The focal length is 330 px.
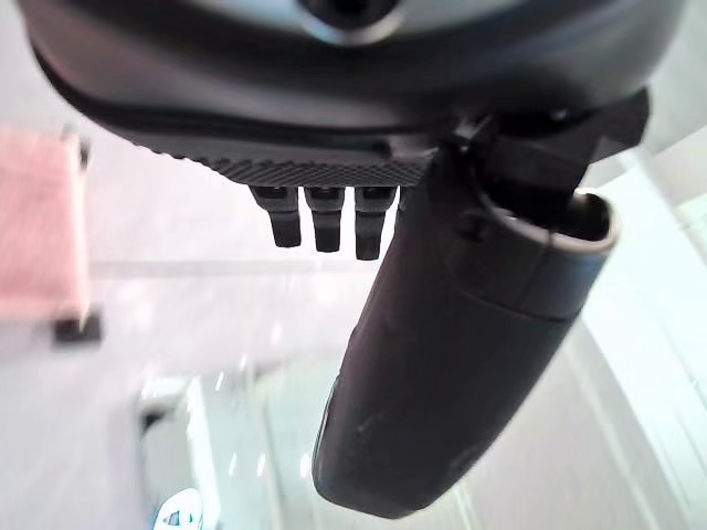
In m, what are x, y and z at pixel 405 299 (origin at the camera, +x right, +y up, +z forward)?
(0.009, -0.004, 0.061)

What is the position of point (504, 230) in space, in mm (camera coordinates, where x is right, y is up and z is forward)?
(22, 7, 50)

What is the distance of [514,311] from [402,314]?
0.019m

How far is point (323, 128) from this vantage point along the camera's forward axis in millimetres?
50

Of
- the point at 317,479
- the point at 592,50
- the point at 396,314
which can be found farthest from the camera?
the point at 317,479

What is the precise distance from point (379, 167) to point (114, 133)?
44 millimetres

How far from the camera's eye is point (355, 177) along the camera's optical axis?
2.92 inches

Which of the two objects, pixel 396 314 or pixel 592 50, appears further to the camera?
pixel 396 314

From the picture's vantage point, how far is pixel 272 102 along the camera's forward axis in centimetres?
4.6

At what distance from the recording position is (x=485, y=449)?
75 mm

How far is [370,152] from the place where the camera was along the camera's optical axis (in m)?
0.053

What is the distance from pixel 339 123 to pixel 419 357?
4.3 cm

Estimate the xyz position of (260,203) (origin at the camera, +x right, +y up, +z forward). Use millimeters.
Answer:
(-39, 29, 136)

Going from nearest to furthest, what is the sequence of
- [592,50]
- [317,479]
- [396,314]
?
[592,50], [396,314], [317,479]

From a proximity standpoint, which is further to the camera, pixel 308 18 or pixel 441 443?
pixel 441 443

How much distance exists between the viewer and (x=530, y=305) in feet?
0.178

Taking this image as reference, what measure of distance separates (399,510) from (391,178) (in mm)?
90

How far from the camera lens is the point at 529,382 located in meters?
0.063

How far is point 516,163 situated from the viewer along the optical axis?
1.86 inches

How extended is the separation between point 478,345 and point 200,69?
0.194 ft

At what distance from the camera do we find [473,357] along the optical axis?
0.060m

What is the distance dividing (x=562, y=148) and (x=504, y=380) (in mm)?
40
